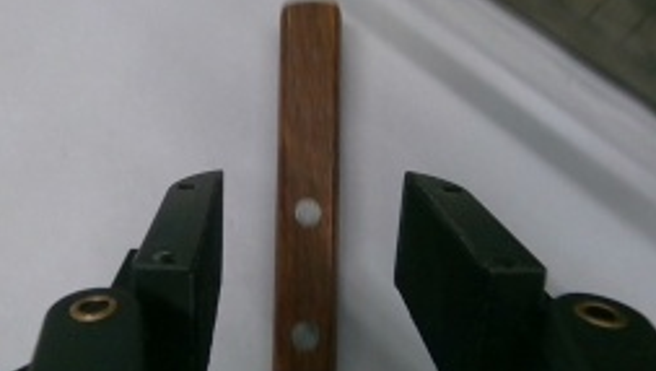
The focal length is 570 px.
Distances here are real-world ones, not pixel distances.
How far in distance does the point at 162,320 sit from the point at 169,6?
117 mm

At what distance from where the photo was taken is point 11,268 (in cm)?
12.9

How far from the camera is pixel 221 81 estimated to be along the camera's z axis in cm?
15.1

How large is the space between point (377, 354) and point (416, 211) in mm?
46

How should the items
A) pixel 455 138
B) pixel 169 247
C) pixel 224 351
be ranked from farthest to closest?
1. pixel 455 138
2. pixel 224 351
3. pixel 169 247

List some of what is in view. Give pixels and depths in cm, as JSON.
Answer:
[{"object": "riveted handle", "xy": [307, 185], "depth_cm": 12.9}]

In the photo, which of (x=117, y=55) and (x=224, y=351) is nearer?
(x=224, y=351)

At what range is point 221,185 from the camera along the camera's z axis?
0.097 metres

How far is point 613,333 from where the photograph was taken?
0.066 metres

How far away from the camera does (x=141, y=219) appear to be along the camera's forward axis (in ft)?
0.443

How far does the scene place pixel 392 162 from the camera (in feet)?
0.470

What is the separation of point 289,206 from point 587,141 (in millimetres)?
76

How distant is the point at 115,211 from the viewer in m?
0.136

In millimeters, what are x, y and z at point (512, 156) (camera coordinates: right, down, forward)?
(44, -7, 145)

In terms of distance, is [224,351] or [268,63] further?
[268,63]

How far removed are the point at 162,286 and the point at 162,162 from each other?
0.255 ft

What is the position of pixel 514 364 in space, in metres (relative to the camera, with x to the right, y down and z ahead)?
(0.023, 0.022, 0.075)

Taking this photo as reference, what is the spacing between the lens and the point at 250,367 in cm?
12.3
